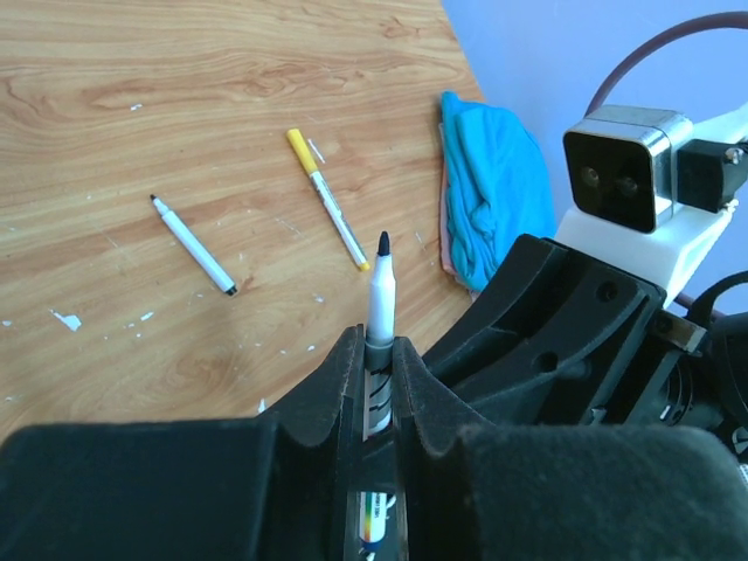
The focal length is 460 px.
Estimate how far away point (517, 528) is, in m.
0.03
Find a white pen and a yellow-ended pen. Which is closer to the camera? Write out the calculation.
White pen: pixel (178, 227), depth ≈ 31.2 cm
Yellow-ended pen: pixel (295, 137), depth ≈ 40.4 cm
Comparison: 31.2 < 40.4
Answer: white pen
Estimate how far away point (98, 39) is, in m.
0.32
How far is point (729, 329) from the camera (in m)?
0.20
